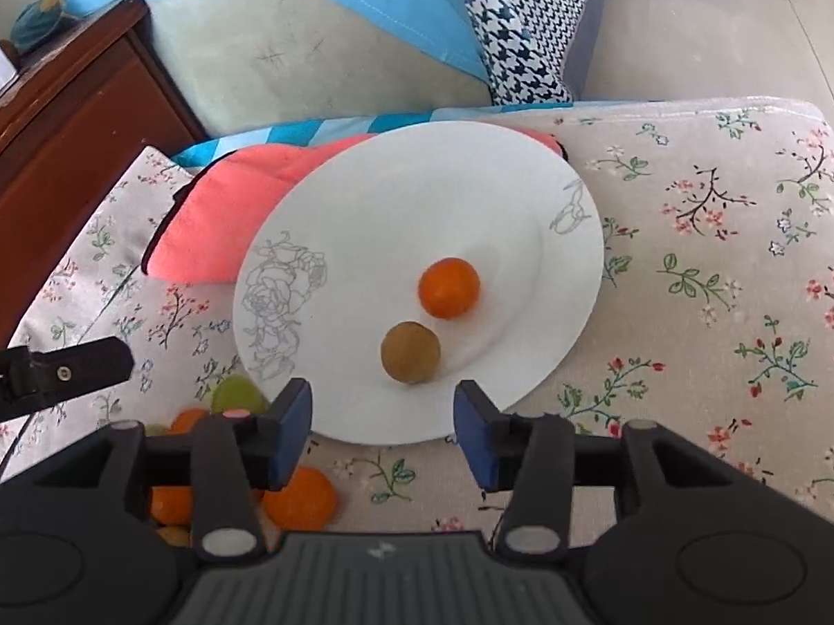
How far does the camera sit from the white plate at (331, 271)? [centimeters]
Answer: The white plate at (331, 271) is at a depth of 29.7 centimeters.
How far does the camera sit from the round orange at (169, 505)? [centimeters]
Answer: The round orange at (169, 505) is at a depth of 21.4 centimeters.
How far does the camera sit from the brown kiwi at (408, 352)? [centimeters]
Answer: The brown kiwi at (408, 352) is at a depth of 22.3 centimeters.
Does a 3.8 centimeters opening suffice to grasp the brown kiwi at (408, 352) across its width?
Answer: yes
